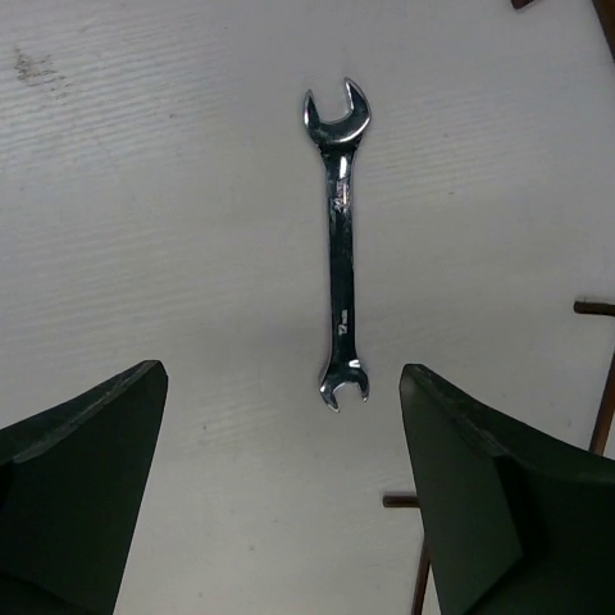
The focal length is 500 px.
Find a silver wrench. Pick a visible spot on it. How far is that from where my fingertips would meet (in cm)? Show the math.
Where the fingertips would meet: pixel (281, 372), depth ≈ 14.9 cm
Silver wrench: pixel (340, 245), depth ≈ 22.8 cm
Forward = object depth − fingertip depth = 22.8 − 14.9 = 7.9 cm
Right of the fingertips ≈ 2.4 cm
Down from the fingertips ≈ -4.9 cm
Straight-line distance = √(forward² + right² + down²) = √(7.9² + 2.4² + (-4.9)²) = 9.6 cm
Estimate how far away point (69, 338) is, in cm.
22.5
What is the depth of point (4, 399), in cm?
22.9
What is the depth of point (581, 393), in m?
0.262
